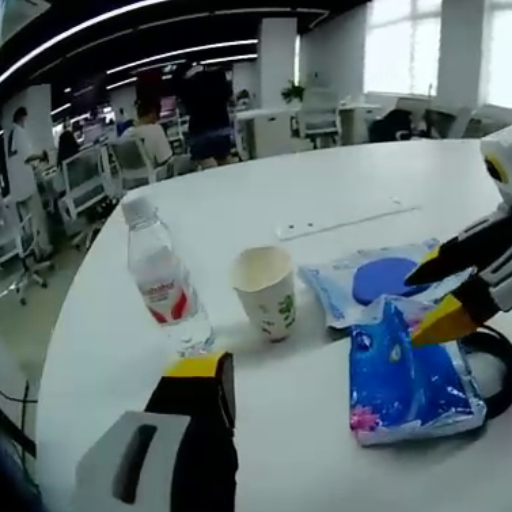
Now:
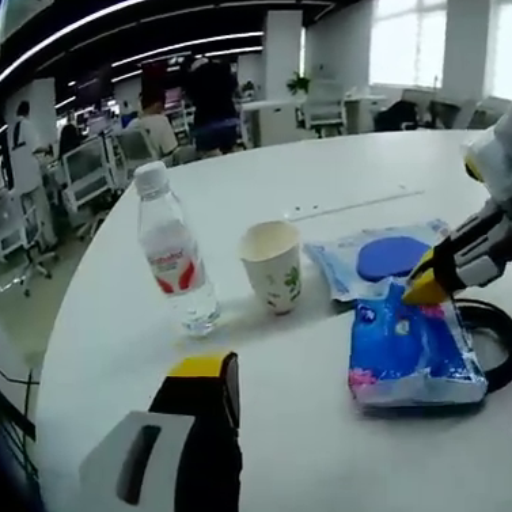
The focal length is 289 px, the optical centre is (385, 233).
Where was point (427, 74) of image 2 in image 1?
[421, 81]
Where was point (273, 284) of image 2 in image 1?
[267, 313]
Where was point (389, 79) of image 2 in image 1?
[383, 87]
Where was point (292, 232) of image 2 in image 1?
[285, 258]
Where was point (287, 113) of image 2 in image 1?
[281, 122]
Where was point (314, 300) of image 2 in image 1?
[309, 327]
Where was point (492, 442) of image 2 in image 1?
[491, 468]
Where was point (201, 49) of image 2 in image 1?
[196, 57]
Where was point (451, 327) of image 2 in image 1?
[449, 351]
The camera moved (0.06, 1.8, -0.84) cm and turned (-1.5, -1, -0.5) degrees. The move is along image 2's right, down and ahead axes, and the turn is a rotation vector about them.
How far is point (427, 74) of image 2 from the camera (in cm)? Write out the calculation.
Same point in image 1: (421, 81)
Lens distortion: too large to triangulate
Estimated depth ≈ 325.9 cm
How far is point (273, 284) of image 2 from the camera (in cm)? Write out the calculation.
Same point in image 1: (267, 313)
Lens distortion: too large to triangulate
Estimated depth ≈ 25.7 cm
